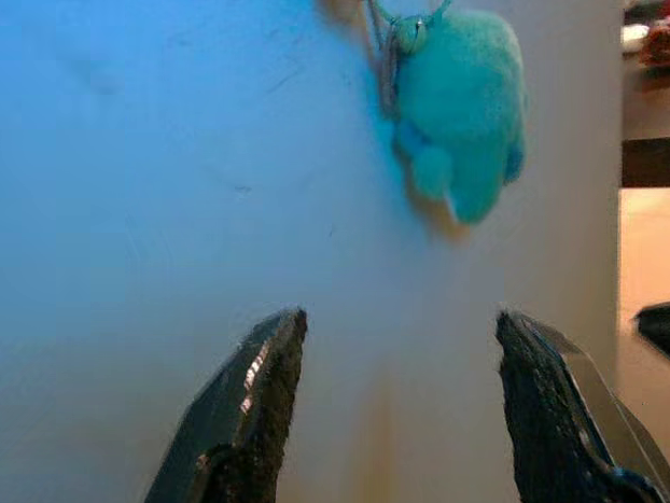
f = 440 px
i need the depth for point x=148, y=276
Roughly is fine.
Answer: 12 centimetres.
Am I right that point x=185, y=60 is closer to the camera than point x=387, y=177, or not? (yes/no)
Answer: Yes.
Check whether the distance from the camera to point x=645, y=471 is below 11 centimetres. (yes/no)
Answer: Yes.
